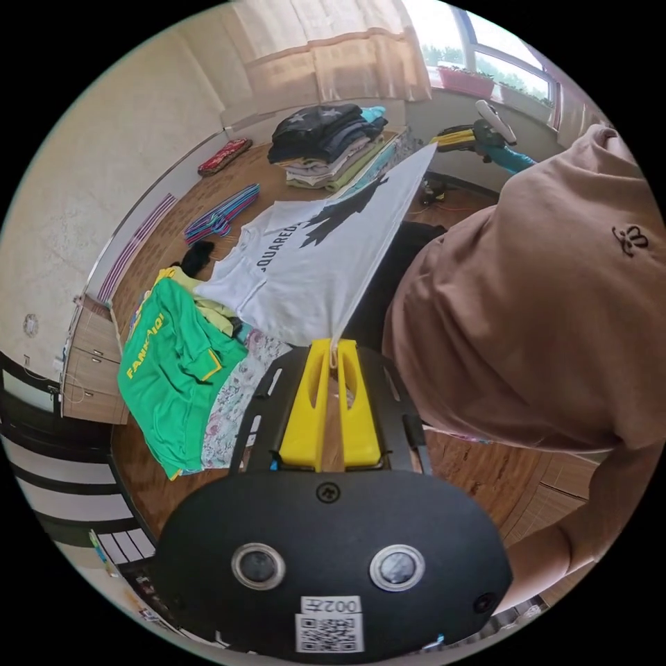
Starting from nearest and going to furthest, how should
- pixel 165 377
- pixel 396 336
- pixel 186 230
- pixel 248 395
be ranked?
pixel 396 336 → pixel 165 377 → pixel 248 395 → pixel 186 230

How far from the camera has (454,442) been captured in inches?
44.78

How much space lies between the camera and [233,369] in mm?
775

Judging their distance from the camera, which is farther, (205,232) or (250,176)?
(250,176)

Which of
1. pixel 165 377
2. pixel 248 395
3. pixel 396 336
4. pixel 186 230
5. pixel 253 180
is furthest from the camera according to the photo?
pixel 253 180

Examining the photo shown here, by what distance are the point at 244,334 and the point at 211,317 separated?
151 millimetres

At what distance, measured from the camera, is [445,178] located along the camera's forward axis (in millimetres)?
1681

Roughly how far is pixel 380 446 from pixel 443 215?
2.27 meters

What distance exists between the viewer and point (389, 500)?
0.143 feet

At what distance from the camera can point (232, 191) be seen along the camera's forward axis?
1.29 meters

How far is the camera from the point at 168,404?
1.954 ft

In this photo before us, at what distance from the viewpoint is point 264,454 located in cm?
6.0

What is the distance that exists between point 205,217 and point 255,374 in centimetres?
111.0

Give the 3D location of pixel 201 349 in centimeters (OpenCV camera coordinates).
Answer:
(-49.4, 4.0, 61.5)

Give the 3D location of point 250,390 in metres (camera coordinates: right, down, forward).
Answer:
(-0.445, 0.267, 0.929)

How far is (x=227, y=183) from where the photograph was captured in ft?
4.69

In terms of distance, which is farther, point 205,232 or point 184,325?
point 205,232

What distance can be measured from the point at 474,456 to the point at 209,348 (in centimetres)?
173.3

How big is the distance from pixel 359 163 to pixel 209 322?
1.26m

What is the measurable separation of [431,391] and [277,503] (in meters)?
0.36

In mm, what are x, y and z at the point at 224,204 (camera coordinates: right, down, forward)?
(-727, -870, 965)

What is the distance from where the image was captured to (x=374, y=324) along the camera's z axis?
472 millimetres

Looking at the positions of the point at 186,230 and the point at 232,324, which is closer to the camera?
the point at 232,324
